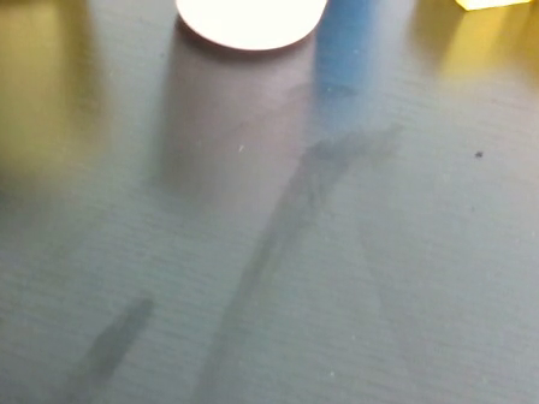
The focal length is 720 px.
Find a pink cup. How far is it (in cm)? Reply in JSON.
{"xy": [252, 22], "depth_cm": 27.1}
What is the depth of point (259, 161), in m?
0.250
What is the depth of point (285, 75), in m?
0.279
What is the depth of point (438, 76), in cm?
28.3
